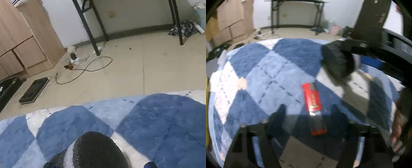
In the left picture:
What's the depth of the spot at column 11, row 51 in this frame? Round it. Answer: 67 in
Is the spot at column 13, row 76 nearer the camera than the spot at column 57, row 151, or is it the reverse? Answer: the spot at column 57, row 151
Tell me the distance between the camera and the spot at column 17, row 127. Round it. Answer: 11 in
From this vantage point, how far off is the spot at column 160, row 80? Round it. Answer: 40 in
